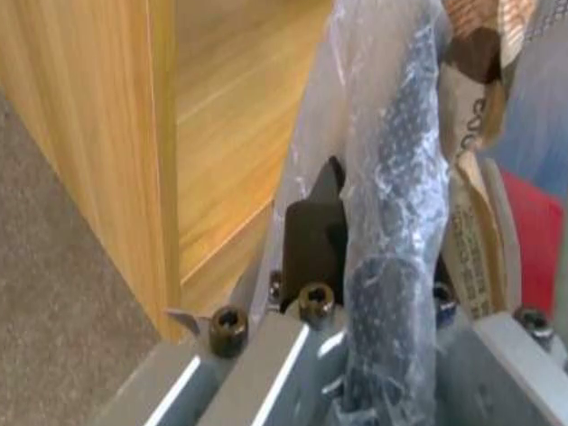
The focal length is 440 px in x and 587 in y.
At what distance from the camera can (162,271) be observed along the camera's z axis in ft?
1.29

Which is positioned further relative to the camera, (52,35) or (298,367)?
(52,35)

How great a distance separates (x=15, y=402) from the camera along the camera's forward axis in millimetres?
442

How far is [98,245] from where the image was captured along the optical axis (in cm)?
52.5

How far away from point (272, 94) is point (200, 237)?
0.583 feet

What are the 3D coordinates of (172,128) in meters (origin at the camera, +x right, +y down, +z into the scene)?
(-0.074, -0.043, 0.298)

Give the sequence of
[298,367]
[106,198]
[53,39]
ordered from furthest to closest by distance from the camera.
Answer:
[106,198] > [53,39] > [298,367]

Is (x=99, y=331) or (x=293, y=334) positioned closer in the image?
(x=293, y=334)

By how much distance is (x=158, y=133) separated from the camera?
0.957 feet

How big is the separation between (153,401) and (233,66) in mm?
500

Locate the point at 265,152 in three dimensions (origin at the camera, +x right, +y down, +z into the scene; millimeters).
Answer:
(-20, -52, 502)

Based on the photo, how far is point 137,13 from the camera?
0.24 metres

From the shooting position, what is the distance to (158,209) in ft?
1.11

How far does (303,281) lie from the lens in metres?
0.11

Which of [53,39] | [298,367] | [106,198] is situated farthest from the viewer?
[106,198]

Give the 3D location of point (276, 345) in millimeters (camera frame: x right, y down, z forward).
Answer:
(-1, 20, 88)

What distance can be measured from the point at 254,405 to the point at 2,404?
0.46 metres

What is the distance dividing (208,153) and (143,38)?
0.793ft

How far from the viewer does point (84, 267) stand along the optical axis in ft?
1.68

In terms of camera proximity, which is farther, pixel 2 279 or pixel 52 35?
pixel 2 279

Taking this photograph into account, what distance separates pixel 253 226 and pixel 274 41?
21.6 centimetres

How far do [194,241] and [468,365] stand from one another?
370mm

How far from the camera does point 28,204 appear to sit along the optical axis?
53.9 centimetres
